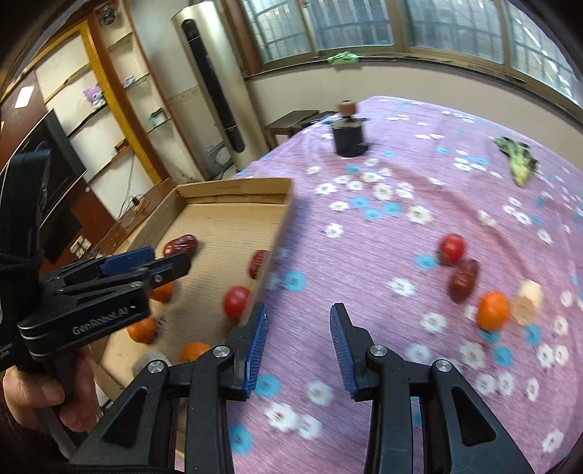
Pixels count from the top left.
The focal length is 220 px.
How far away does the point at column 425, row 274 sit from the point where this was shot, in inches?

7.2 inches

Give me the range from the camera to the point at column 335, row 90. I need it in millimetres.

1210 millimetres

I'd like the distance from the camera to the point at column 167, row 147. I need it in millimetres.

1587 millimetres

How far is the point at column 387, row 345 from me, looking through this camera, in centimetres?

15.5 centimetres

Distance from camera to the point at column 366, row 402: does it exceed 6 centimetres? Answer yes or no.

yes

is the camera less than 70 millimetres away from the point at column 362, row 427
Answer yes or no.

no

